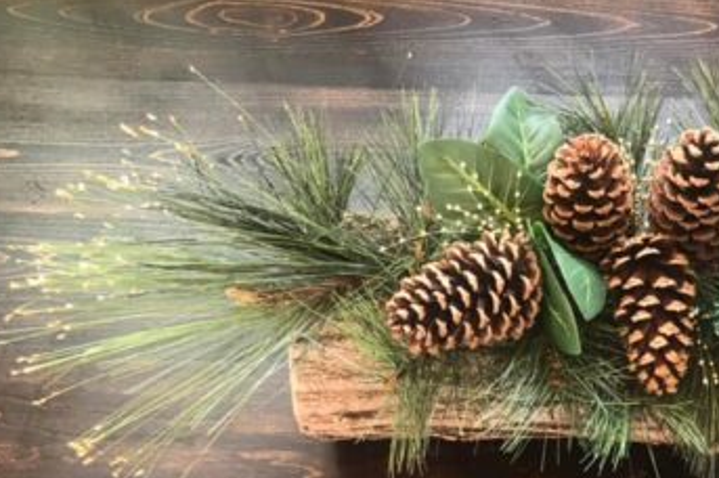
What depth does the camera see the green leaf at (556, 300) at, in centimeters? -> 104.2cm
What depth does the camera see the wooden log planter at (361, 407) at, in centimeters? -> 112.1cm
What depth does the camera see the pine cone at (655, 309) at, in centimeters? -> 104.7cm
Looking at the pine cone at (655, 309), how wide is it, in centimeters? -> 4.3cm
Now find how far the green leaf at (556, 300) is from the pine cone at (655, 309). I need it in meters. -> 0.053m
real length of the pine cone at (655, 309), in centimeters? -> 8.5cm
